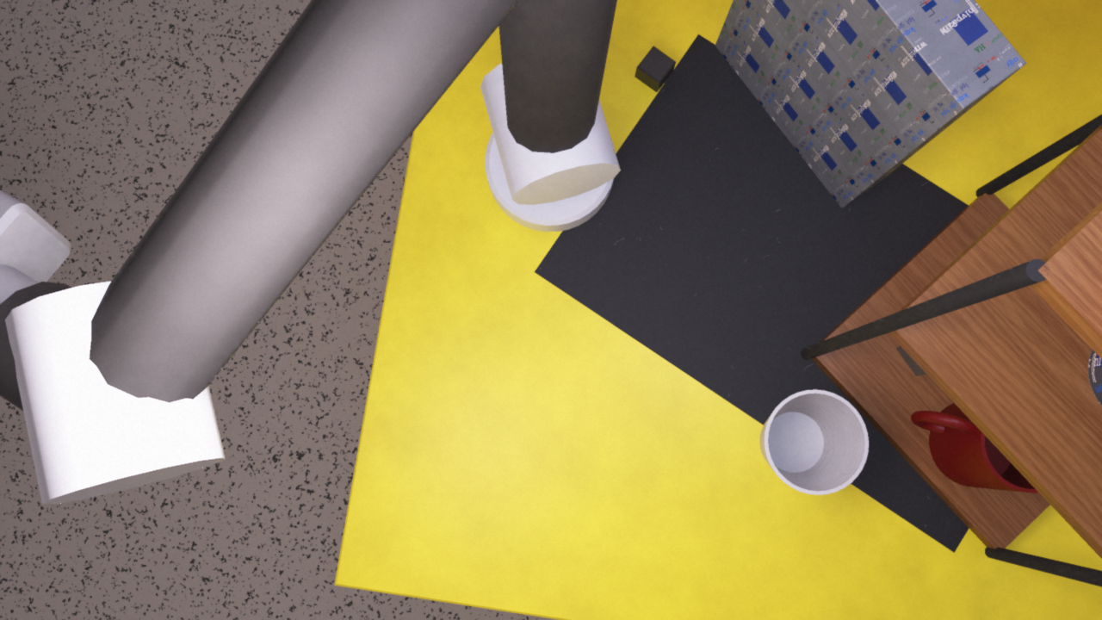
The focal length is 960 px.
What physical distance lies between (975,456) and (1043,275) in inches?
13.97

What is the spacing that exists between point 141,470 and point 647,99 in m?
0.61

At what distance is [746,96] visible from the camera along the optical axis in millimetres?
937

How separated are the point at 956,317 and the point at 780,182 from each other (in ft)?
0.94

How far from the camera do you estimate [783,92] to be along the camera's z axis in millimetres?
876

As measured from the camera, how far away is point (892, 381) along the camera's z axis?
2.893 feet

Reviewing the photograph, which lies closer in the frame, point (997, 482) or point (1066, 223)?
point (1066, 223)

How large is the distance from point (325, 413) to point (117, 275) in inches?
47.79

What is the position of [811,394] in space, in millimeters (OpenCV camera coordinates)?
(222, 72, 821)

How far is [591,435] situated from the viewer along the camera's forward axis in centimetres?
89.3

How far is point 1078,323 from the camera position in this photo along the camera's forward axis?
476mm

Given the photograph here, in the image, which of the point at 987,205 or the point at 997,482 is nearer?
the point at 997,482

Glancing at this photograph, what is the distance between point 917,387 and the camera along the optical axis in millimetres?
881

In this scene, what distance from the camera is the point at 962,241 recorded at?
0.90m

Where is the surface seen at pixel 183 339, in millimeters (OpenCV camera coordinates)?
(-181, 15, 476)

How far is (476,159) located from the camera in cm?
93.0

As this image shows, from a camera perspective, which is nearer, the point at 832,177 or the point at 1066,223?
the point at 1066,223

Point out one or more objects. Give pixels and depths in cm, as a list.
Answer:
- block [654, 69]: 91.3 cm
